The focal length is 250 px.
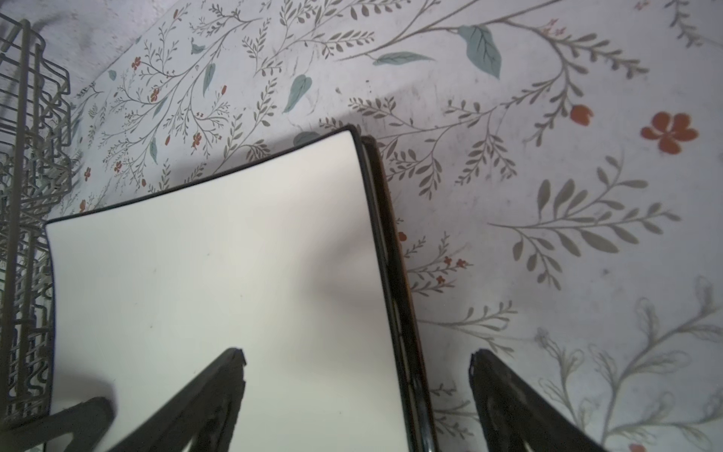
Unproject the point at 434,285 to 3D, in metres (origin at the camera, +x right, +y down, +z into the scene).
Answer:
(0.041, 0.033, 0.136)

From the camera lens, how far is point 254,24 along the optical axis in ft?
0.762

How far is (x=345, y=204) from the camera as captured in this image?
0.406ft

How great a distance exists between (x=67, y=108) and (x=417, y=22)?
0.485m

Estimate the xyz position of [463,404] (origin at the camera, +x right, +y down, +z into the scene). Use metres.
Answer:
(0.051, 0.084, 0.123)

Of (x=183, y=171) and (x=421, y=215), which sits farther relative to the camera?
(x=183, y=171)

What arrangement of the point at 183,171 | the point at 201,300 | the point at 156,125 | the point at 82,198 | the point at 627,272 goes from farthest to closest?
1. the point at 82,198
2. the point at 156,125
3. the point at 183,171
4. the point at 201,300
5. the point at 627,272

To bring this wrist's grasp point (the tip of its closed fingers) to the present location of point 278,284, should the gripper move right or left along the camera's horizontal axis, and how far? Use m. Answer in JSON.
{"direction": "left", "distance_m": 0.041}

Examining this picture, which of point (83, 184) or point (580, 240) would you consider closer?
point (580, 240)

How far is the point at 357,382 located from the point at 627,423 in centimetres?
10.8

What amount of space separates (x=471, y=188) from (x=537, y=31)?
8.5 centimetres

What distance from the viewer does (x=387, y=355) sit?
4.32 inches

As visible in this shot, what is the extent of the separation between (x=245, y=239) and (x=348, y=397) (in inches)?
3.58

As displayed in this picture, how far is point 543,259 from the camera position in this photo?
0.388ft

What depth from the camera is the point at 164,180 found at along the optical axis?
25.3 cm

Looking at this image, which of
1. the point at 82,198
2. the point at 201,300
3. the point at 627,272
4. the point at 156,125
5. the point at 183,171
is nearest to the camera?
the point at 627,272

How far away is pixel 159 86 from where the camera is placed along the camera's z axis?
286mm

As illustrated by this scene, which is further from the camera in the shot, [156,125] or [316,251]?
[156,125]

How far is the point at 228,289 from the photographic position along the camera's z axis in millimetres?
140

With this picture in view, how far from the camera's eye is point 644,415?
0.098 metres

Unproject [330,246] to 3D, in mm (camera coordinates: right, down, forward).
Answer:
(-14, 12, 124)

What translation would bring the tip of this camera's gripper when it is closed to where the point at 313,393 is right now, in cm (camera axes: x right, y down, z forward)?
(-2.0, 2.6, 2.5)

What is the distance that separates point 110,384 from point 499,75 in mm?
283

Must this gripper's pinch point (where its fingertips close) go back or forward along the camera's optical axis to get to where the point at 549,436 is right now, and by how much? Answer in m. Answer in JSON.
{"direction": "back", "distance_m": 0.037}

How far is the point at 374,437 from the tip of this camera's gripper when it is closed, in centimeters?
4.0

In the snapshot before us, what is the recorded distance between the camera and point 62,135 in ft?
1.204
